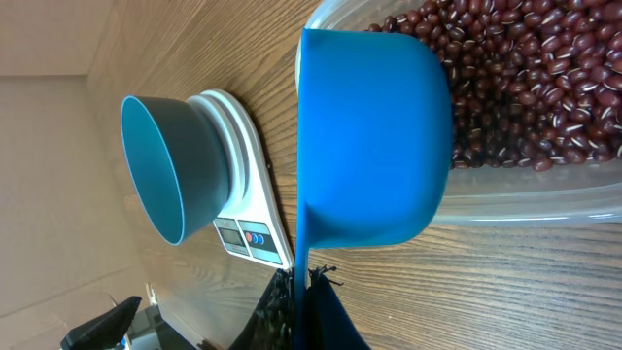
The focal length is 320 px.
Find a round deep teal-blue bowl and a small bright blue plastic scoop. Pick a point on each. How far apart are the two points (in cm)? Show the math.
Round deep teal-blue bowl: at (176, 158), depth ≈ 28.2 cm
Small bright blue plastic scoop: at (374, 107), depth ≈ 9.1 cm
Gap across the image ≈ 13.7 cm
Depth gap = 28.2 − 9.1 = 19.1 cm
Total distance = √(gap across the image² + depth gap²) = √(13.7² + 19.1²) = 23.5 cm
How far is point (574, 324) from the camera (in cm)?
17.5
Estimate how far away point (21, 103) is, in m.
0.846
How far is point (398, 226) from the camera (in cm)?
9.6
